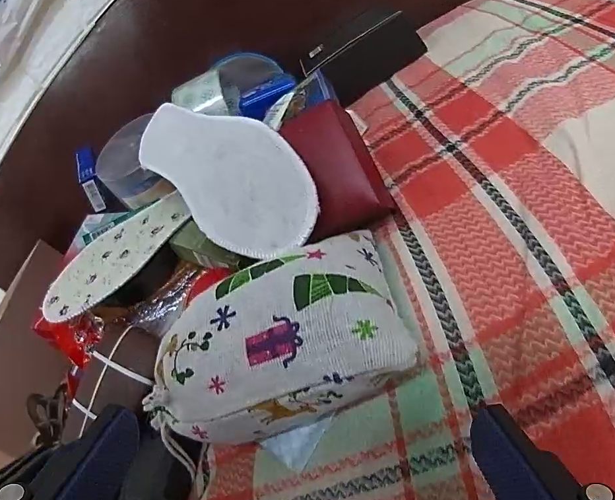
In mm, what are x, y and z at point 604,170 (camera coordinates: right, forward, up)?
(138, 151, 41)

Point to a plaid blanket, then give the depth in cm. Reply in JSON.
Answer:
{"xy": [606, 248], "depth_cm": 13.2}

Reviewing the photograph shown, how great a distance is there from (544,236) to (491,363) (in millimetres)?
61

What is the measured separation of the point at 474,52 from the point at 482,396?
25.5cm

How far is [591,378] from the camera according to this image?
10.8cm

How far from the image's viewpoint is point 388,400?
0.516 feet

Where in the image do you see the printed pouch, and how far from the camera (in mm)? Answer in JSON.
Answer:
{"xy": [290, 347], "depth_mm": 148}

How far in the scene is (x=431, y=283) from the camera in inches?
7.08

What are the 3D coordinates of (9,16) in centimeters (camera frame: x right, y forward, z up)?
(-34.4, 32.2, 28.6)

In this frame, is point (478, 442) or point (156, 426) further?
point (156, 426)

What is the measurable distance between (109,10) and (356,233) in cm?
37.8

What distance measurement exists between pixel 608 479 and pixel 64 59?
23.09 inches

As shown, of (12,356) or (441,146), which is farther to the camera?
(12,356)

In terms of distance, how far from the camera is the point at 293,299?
16.0 cm

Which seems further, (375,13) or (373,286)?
(375,13)

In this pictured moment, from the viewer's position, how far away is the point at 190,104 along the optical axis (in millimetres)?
316

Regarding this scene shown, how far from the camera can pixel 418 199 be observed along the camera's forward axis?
221mm

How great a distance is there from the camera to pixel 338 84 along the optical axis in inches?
12.85

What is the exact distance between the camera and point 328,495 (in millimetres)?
143
